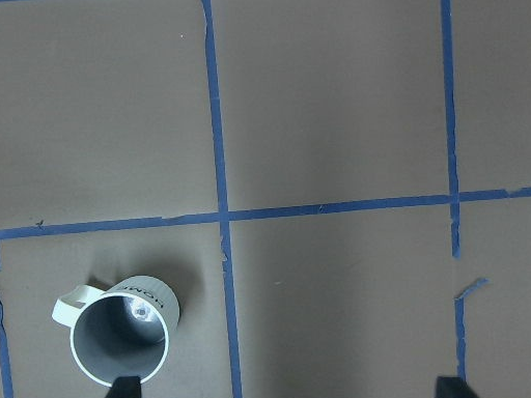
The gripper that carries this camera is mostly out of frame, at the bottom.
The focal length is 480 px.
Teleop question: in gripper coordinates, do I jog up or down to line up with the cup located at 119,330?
Down.
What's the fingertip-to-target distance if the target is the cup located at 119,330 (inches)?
Approx. 14.7 in.
